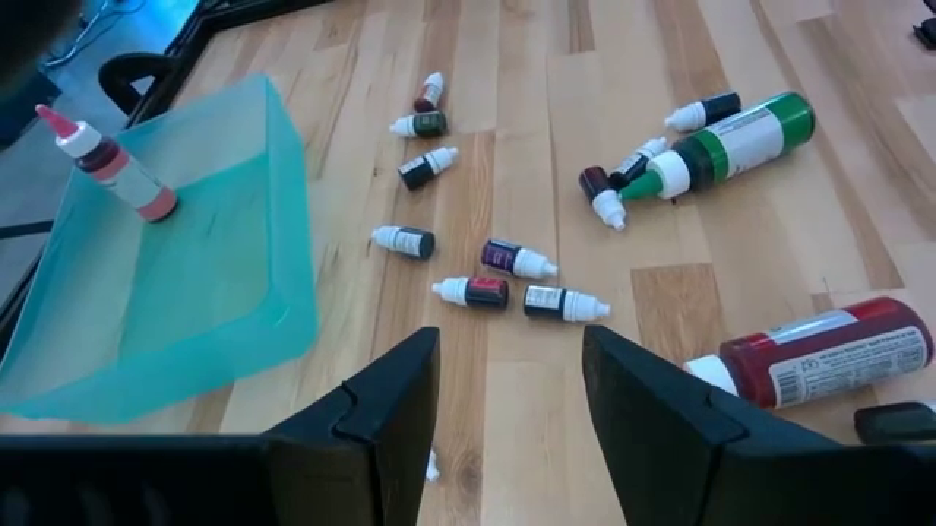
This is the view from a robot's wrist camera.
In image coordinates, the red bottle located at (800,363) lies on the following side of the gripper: right.
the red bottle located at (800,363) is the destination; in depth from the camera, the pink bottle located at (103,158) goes closer
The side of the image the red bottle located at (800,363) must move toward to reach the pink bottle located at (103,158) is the left.
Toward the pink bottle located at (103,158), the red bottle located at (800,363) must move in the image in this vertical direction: up.
